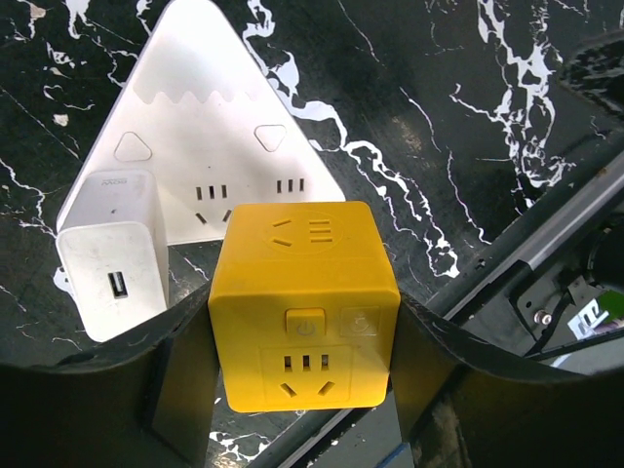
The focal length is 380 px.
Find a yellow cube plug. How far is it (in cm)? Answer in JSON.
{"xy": [304, 301], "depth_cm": 11.4}
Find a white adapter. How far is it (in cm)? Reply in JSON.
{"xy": [111, 244], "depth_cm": 13.6}
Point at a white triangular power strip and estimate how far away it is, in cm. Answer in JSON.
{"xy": [198, 119], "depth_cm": 17.7}
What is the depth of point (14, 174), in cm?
19.7
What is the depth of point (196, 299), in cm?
11.7
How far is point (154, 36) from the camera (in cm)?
15.7
